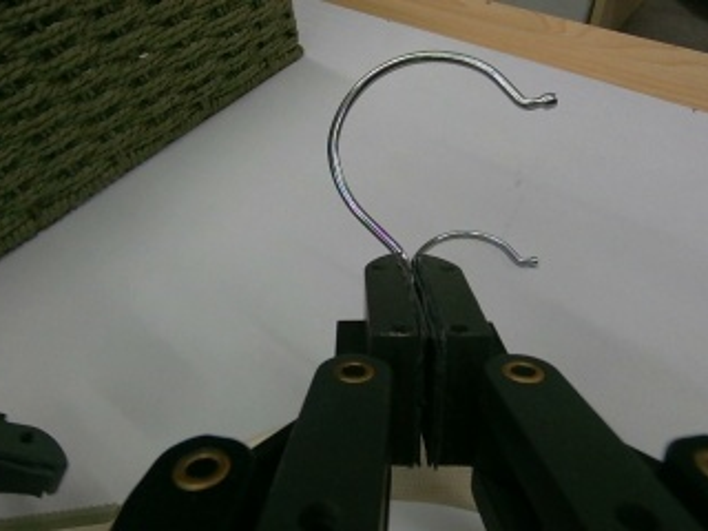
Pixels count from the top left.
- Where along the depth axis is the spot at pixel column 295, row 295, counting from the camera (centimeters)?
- Close to 20 cm.
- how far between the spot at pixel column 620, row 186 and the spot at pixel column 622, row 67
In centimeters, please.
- Approximately 13 cm.
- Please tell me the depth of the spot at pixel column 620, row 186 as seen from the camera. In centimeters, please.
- Somewhere near 21 cm.
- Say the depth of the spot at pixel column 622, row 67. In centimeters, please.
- Around 30 cm.
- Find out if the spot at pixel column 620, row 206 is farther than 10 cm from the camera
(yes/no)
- yes
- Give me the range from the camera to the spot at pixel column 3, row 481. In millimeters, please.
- It's about 118 mm away.
